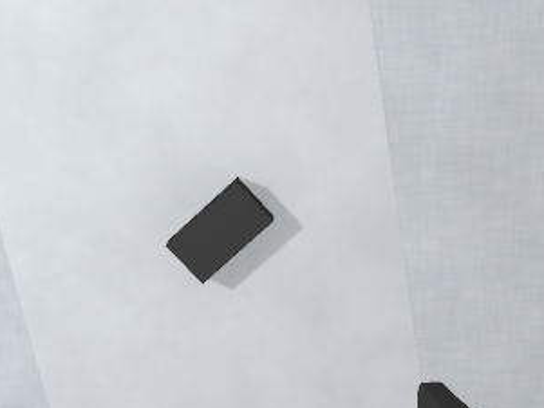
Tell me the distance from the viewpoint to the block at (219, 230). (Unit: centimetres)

The depth is 38.2 centimetres.

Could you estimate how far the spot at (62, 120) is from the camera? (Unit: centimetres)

The depth is 38.5 centimetres.

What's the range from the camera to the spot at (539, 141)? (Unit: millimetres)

Roughly 392 millimetres.

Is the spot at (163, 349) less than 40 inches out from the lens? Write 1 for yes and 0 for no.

1

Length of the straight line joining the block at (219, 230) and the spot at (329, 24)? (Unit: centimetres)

That's roughly 11.9 centimetres.

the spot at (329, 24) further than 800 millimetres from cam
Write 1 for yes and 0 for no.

0

